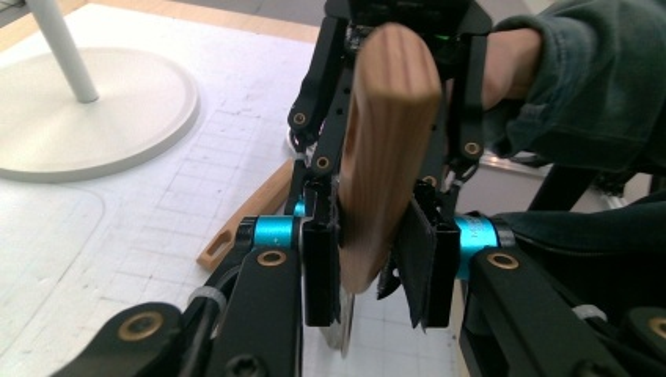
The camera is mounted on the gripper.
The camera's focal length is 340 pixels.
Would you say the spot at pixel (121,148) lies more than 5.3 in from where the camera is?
Yes

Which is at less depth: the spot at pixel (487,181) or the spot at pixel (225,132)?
The spot at pixel (225,132)

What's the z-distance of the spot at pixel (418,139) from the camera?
2.7 in

